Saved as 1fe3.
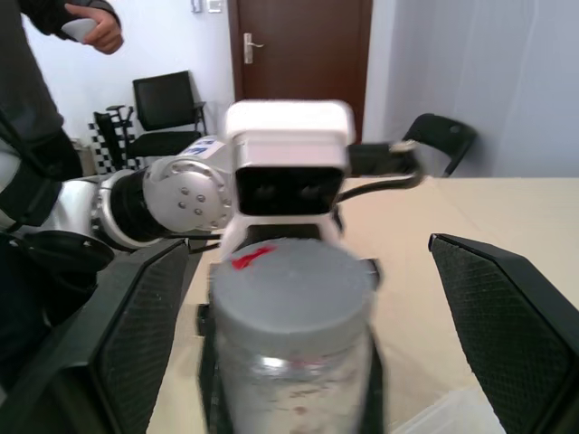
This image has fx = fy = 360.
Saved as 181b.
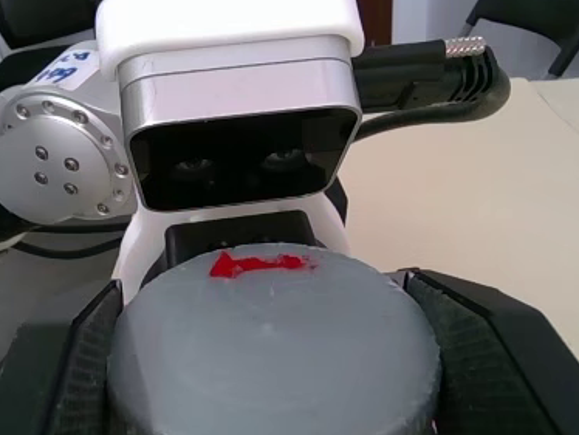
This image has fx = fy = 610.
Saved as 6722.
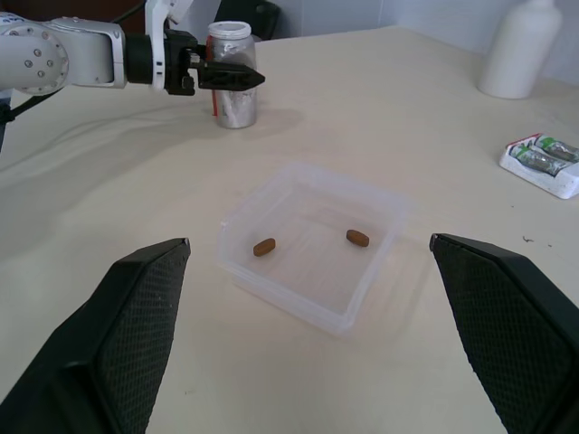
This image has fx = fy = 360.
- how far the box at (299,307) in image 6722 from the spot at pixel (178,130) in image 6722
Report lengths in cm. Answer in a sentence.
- The spot at pixel (178,130) in image 6722 lies at a distance from the box at (299,307) in image 6722 of about 27.6 centimeters.
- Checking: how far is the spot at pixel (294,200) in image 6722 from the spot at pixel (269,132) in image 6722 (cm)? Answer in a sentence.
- The Euclidean distance from the spot at pixel (294,200) in image 6722 to the spot at pixel (269,132) in image 6722 measures 12.9 centimeters.
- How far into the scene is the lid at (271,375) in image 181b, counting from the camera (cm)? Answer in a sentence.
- The estimated depth of the lid at (271,375) in image 181b from the camera is 7.9 centimeters.
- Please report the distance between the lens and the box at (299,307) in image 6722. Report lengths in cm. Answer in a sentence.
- The depth of the box at (299,307) in image 6722 is 22.4 centimeters.
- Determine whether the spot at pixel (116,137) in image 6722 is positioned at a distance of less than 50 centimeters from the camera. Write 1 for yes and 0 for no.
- 1
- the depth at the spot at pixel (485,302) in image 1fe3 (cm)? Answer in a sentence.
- The z-distance from the camera to the spot at pixel (485,302) in image 1fe3 is 7.5 centimeters.
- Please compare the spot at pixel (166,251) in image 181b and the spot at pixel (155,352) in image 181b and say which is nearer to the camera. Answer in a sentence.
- Depth-wise, of the spot at pixel (166,251) in image 181b and the spot at pixel (155,352) in image 181b, the nearer is the spot at pixel (155,352) in image 181b.
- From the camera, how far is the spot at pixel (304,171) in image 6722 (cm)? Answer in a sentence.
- The z-distance from the camera to the spot at pixel (304,171) in image 6722 is 33.9 centimeters.
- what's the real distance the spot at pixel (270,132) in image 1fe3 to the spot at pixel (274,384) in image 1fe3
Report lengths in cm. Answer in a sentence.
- The straight-line distance between the spot at pixel (270,132) in image 1fe3 and the spot at pixel (274,384) in image 1fe3 is 7.6 centimeters.
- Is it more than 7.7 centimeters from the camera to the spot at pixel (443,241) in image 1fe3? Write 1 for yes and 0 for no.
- 1
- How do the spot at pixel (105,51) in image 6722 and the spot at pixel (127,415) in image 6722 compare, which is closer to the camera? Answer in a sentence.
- Comparing the spot at pixel (105,51) in image 6722 and the spot at pixel (127,415) in image 6722, the smaller distance from the camera belongs to the spot at pixel (127,415) in image 6722.
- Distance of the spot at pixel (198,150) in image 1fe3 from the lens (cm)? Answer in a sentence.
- Seen from the camera, the spot at pixel (198,150) in image 1fe3 lies at a depth of 24.4 centimeters.
